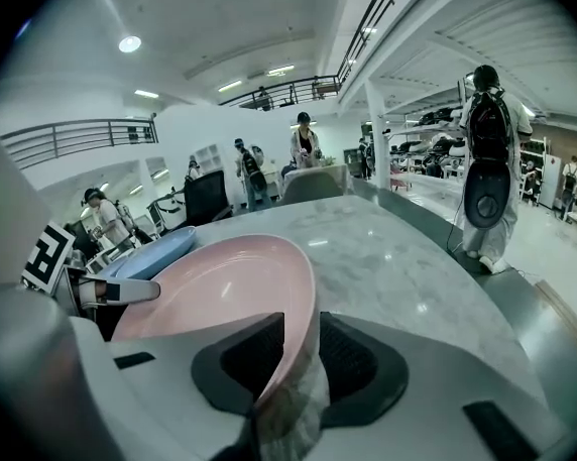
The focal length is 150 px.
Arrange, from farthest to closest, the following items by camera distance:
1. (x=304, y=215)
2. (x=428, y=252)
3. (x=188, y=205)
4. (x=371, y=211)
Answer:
(x=188, y=205) > (x=304, y=215) > (x=371, y=211) > (x=428, y=252)

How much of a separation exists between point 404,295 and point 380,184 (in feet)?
11.437

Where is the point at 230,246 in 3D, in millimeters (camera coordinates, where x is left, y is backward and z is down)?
(95, -242, 26)

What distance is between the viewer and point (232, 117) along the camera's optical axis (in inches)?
127.24

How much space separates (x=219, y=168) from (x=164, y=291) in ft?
13.613

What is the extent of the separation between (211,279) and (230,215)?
1135 mm

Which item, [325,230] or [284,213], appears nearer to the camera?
[325,230]

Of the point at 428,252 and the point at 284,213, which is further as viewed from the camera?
the point at 284,213

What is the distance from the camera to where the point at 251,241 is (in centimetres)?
23.6

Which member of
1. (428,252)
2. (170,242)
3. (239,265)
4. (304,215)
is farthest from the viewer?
(170,242)

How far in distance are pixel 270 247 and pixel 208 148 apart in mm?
4362

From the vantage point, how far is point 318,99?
4087mm

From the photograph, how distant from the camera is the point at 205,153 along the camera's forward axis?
3.497 meters

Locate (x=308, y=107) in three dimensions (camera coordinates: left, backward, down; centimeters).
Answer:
(-54.8, -412.3, -393.6)

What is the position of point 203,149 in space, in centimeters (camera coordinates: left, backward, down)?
(220.1, -346.0, -206.8)

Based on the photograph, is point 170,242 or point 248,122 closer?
point 170,242

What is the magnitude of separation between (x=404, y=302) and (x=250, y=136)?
165.89 inches

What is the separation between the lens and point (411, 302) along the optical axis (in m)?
0.102

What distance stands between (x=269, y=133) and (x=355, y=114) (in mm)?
3597

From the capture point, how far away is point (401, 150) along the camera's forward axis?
1998 millimetres

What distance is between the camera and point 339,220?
0.284m

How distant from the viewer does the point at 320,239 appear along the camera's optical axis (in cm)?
23.8

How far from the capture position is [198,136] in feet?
10.940
